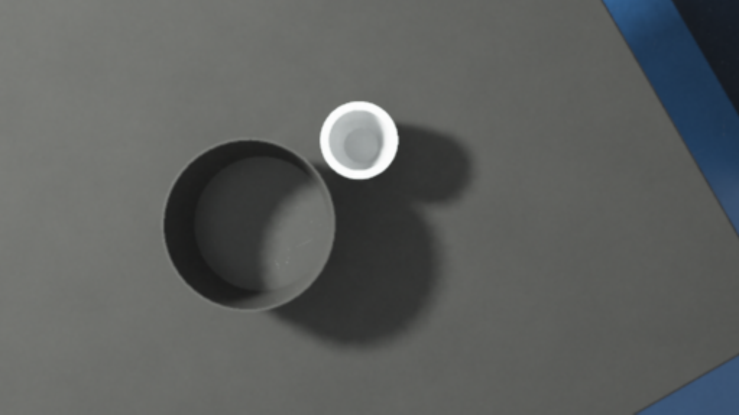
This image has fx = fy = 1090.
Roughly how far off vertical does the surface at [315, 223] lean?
~90°
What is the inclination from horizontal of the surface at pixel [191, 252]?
~80°
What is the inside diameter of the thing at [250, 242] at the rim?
~11.4 centimetres
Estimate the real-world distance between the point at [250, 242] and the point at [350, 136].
~10.8 centimetres
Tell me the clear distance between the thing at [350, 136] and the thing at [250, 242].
~1.0 centimetres
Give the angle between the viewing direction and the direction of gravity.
~1°
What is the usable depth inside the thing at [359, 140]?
~5.8 centimetres
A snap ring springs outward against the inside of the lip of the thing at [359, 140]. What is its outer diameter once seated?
~4.4 centimetres
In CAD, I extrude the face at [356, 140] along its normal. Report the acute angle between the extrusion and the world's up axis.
~1°
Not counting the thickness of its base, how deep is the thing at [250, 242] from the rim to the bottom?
~7.6 centimetres
